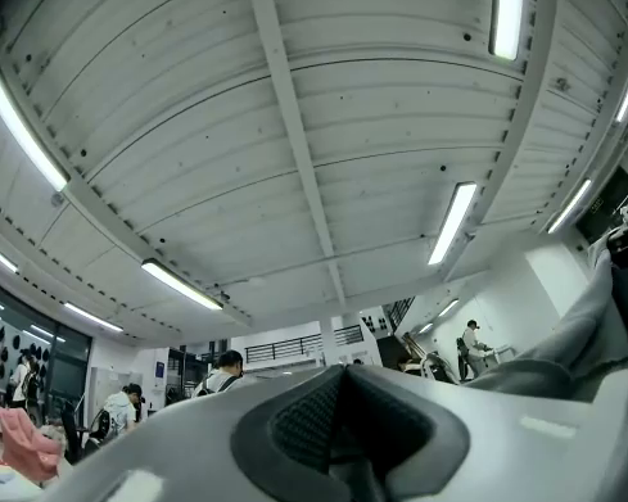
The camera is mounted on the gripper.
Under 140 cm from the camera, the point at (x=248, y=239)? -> no
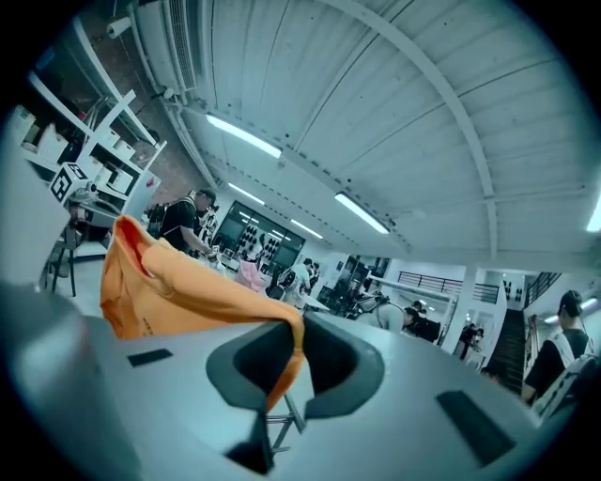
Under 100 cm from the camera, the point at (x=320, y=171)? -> no
